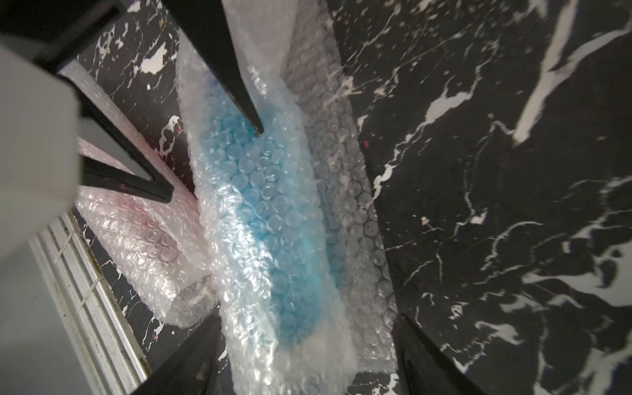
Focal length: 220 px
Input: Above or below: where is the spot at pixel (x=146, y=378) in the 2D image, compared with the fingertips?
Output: Below
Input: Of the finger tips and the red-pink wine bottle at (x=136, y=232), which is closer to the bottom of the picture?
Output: The finger tips
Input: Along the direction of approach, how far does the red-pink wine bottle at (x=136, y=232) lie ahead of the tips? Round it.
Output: 3 in
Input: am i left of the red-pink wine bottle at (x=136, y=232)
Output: No
